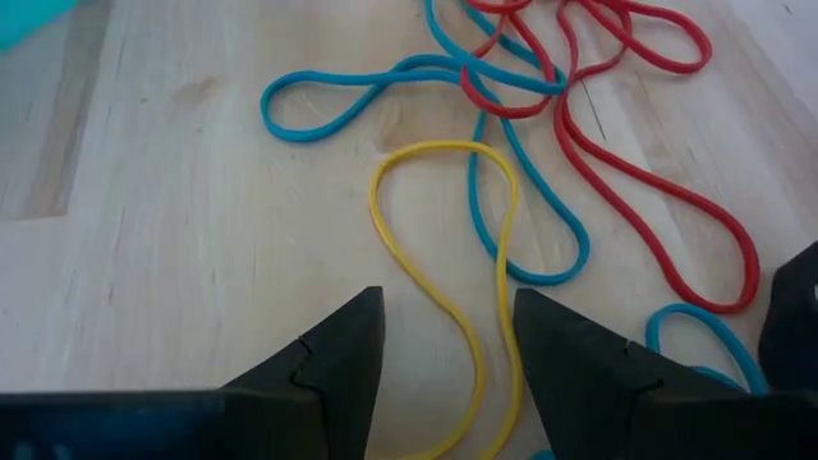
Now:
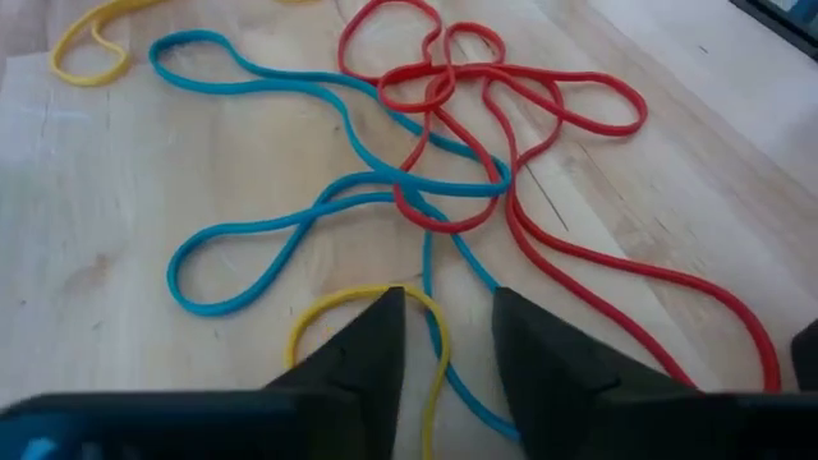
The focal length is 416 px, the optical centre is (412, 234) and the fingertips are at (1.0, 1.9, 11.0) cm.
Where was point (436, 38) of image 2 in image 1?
out of view
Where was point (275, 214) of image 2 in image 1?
[355, 71]
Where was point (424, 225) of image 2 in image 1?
[480, 105]
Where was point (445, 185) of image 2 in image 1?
[505, 74]
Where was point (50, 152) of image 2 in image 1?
out of view
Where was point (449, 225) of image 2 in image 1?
[502, 109]
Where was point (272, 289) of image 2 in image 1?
[344, 131]
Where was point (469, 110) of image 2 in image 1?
[541, 22]
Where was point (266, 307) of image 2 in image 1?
[338, 144]
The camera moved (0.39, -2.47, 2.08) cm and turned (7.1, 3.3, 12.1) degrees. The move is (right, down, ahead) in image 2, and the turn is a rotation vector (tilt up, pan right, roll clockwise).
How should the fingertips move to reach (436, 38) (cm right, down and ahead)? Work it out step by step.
In image 1: out of view, so can't triangulate
Estimated depth ≈ 17.4 cm
Right of the camera = (x - centre x) × depth / focal length = (436 - 412) × 17.4 / 416 = 1.0 cm
Down from the camera = (y - centre y) × depth / focal length = (38 - 234) × 17.4 / 416 = -8.2 cm
From the fingertips = (right, down, depth) - fingertips = (1.0, -8.2, 17.4) - (1.0, 1.9, 11.0) = (0.0, -10.1, 6.4) cm
Would the fingertips close on that exact spot? no
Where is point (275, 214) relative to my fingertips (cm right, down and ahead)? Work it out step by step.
In image 1: (355, 71)
Lens distortion: small
Without the rotation = (355, 71) rotated by (-7.1, -3.3, -12.1) degrees = (306, 144)
Disparity in y = 144 - 214 = -70 px
Pixels from centre = 144 - 234 = -90 px
Depth = (focal length × move down - pixels from centre × move ahead) / disparity = (416 × (-2.47) - (-90) × 2.08) / (-70) = (-1027.52 - (-187.2)) / (-70) = -840.32 / (-70) = 12.0 cm
Right of the camera = (x - centre x) × depth / focal length = (275 - 412) × 12.0 / 416 = -4.0 cm
Down from the camera = (y - centre y) × depth / focal length = (214 - 234) × 12.0 / 416 = -0.6 cm
From the fingertips = (right, down, depth) - fingertips = (-4.0, -0.6, 12.0) - (1.0, 1.9, 11.0) = (-5.0, -2.5, 1.0) cm
Would the fingertips close on that exact spot? no
